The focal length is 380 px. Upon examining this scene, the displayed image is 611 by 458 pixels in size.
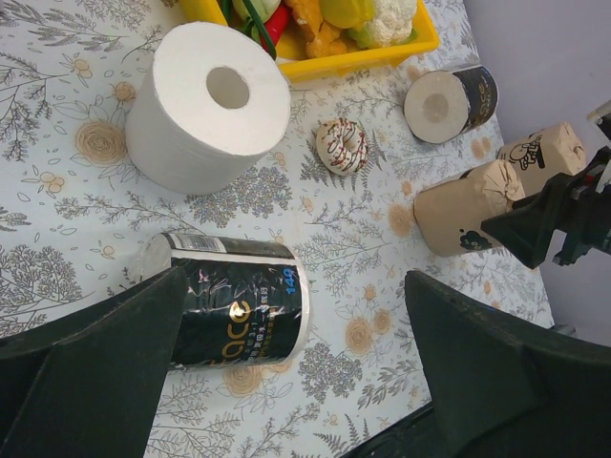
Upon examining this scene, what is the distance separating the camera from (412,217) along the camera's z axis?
0.527 meters

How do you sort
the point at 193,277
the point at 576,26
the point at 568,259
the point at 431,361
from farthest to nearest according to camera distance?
the point at 576,26 > the point at 568,259 > the point at 193,277 > the point at 431,361

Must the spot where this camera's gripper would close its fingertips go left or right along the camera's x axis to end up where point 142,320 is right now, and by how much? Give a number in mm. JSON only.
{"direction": "left", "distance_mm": 44}

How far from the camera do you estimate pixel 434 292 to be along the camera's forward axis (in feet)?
0.386

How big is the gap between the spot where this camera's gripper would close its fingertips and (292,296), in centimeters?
12.7

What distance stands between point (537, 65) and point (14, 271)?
879 mm

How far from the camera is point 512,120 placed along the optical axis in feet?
2.498

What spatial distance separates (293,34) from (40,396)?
477mm

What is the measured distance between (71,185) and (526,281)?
0.712 meters

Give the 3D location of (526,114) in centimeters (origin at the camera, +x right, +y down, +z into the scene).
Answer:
(45.6, -23.5, 73.9)

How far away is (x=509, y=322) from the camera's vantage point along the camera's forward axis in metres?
0.092

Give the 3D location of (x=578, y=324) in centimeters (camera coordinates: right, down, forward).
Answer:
(54.1, 17.9, 71.4)

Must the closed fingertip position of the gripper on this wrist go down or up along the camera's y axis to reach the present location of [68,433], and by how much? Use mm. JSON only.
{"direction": "down", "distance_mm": 23}

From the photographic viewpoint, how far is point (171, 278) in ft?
0.437

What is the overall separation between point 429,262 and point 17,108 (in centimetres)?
48.8

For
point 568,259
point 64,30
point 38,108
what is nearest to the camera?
point 38,108

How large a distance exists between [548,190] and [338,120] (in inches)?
8.93

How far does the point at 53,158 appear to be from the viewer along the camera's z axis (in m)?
0.293

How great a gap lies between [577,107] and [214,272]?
751 mm

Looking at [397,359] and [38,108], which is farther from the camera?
[397,359]

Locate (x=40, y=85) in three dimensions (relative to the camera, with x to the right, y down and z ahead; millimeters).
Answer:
(-208, -119, 299)

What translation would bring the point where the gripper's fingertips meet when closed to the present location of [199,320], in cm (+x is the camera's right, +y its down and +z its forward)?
(-6.0, 3.7, 8.4)

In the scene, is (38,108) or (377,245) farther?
(377,245)

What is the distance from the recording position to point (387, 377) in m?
0.438

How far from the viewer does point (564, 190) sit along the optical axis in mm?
321

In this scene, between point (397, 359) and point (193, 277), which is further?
point (397, 359)

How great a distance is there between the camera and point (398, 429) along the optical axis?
432 mm
